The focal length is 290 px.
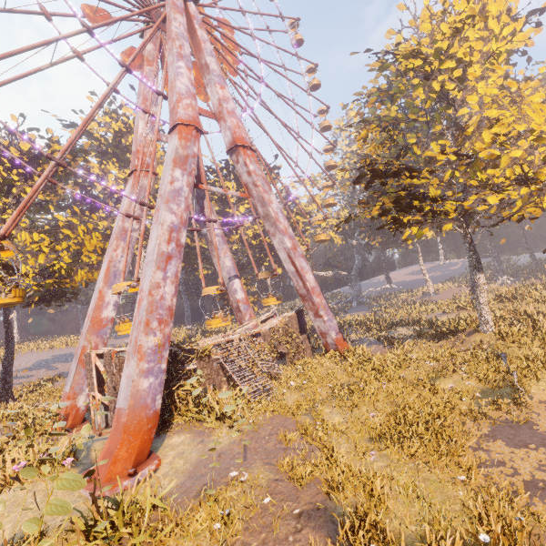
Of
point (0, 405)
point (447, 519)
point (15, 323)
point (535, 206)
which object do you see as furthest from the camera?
point (15, 323)

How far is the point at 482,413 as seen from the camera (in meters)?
10.7

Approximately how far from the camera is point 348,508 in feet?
20.3

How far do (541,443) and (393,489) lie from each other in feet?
16.9

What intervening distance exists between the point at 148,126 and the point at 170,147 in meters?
7.07

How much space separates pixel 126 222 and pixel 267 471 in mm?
16579

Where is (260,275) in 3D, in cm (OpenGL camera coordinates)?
(-100, -17, -2320)

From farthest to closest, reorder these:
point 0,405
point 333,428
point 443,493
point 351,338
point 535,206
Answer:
point 351,338, point 0,405, point 535,206, point 333,428, point 443,493

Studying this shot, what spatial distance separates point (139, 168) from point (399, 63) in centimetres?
1636

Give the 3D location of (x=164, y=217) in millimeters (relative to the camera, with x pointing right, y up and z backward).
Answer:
(-5075, 2570, -13470)

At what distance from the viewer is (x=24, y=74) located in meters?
14.7

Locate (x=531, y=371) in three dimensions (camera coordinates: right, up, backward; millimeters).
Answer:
(11003, -4193, -12561)

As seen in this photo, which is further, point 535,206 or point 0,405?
point 0,405

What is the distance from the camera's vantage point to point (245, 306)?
2545 cm

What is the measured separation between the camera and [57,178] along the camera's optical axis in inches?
870

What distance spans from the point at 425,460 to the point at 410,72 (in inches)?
672

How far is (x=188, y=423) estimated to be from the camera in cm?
1300

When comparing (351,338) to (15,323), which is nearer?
(351,338)

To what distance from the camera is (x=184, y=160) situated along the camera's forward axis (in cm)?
1511

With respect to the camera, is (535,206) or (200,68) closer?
(535,206)

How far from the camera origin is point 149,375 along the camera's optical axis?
10.9 meters

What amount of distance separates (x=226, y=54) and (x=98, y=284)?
21056 mm

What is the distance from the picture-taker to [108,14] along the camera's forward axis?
61.8 feet
